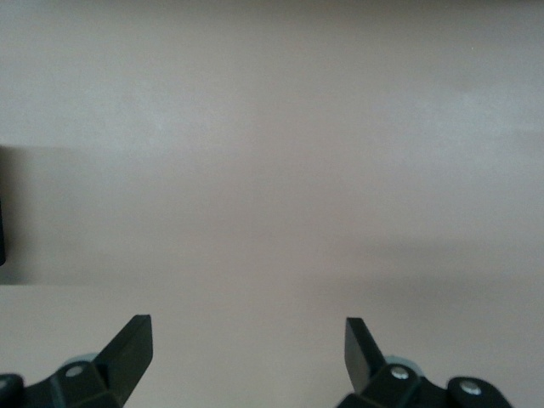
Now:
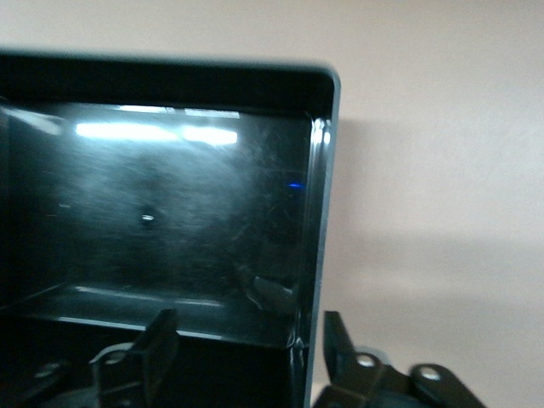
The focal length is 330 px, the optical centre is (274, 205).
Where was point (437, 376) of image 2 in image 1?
on the gripper
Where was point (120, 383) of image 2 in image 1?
on the gripper
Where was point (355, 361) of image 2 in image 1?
on the gripper
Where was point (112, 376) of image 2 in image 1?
on the gripper
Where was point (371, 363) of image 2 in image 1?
on the gripper
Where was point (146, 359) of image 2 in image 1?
on the gripper
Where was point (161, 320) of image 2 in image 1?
on the gripper
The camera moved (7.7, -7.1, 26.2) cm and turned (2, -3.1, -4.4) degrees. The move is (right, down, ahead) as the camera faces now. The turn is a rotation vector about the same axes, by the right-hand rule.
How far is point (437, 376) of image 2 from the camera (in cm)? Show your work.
In image 1: it moves with the camera, so can't triangulate
Estimated depth ≈ 9.9 cm
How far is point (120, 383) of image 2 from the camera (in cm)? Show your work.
In image 1: it moves with the camera, so can't triangulate
Estimated depth ≈ 9.9 cm
